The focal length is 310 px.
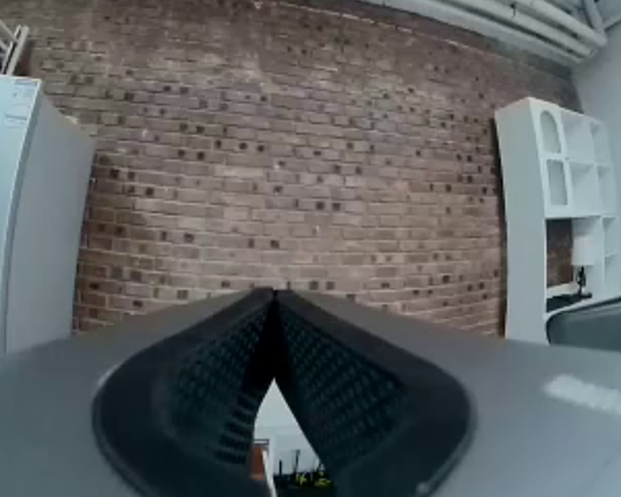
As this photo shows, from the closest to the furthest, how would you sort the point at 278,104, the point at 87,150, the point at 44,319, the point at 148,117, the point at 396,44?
the point at 44,319 < the point at 87,150 < the point at 148,117 < the point at 278,104 < the point at 396,44

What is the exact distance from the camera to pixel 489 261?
5.523 feet

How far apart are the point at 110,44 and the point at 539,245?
2279mm

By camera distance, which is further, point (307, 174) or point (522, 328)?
point (522, 328)

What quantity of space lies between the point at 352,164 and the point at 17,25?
1.825m

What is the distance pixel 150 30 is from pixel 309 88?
824 millimetres

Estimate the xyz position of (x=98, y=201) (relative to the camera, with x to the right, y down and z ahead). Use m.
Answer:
(-0.850, -0.138, 1.090)

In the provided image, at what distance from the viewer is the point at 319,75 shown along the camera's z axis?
52.29 inches

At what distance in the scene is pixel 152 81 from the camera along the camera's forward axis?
1.099 meters

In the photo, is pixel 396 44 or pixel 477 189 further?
pixel 477 189

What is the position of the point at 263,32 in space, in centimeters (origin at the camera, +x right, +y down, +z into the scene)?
(-20.8, -102.0, 122.6)

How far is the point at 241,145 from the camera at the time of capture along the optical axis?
124.6 cm

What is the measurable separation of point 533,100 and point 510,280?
95.4cm

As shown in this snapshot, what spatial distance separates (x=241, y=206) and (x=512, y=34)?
207.7cm

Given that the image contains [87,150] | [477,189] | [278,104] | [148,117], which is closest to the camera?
[87,150]

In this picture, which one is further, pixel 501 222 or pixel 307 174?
pixel 501 222

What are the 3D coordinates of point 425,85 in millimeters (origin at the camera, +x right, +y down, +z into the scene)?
(659, -843, 1511)

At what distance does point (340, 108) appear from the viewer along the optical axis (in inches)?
53.89

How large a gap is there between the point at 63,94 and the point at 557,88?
323.2 cm

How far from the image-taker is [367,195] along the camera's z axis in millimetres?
1436

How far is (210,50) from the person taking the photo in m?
1.161

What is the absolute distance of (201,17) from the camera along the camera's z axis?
1127mm

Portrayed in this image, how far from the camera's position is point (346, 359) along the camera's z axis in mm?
93
